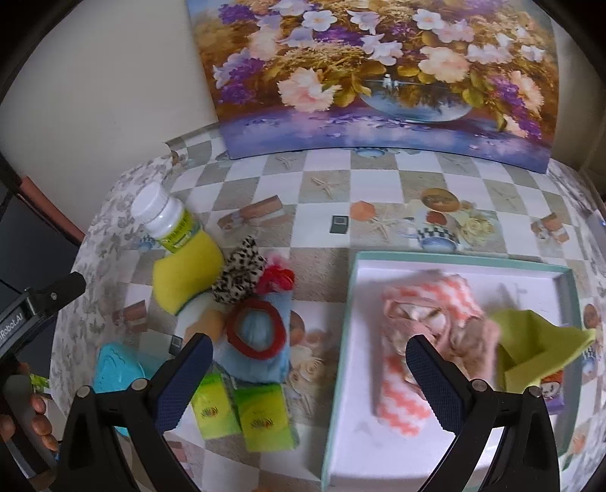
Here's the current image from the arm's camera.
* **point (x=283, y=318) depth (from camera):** 213 millimetres
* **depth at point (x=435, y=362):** 78 millimetres
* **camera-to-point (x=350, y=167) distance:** 298 millimetres
